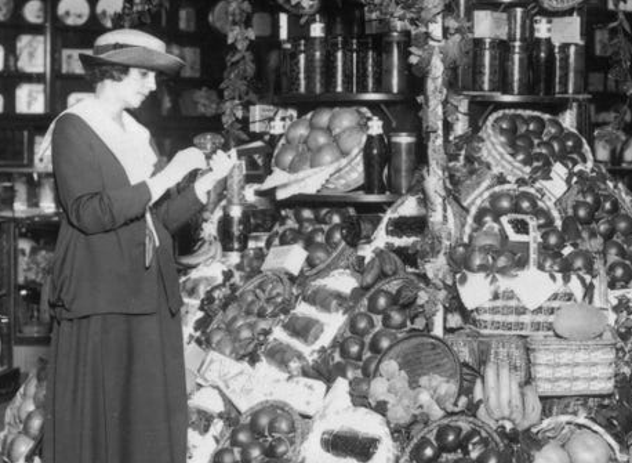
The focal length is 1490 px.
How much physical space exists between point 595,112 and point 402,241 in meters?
7.30

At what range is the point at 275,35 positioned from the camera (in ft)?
37.4

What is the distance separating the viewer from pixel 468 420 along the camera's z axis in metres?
4.57

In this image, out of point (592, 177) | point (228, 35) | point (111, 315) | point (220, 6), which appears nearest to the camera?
point (111, 315)

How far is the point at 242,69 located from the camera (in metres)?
7.62

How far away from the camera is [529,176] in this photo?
5826 millimetres

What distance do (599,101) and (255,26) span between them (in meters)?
3.15

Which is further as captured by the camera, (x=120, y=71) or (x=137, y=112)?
(x=137, y=112)

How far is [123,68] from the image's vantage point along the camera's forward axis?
4.67 m

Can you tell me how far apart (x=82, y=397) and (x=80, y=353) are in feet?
0.44

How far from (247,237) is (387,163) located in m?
1.01

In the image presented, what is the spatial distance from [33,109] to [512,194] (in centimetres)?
575

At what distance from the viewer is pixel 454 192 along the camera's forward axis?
18.9 ft

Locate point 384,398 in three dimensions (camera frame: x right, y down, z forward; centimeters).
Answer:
(22, 53, 471)

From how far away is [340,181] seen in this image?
5.99m

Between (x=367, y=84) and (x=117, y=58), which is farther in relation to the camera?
(x=367, y=84)

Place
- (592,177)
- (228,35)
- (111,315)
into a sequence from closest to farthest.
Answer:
1. (111,315)
2. (592,177)
3. (228,35)

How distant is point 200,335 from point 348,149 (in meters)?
0.95

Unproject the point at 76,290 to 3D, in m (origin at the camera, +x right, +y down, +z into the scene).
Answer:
(-0.73, 0.18, 4.55)

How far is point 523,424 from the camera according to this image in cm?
476

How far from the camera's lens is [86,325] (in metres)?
4.57

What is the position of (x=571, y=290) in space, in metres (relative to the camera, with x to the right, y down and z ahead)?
(0.89, 0.21, 5.15)

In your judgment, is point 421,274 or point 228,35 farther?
point 228,35
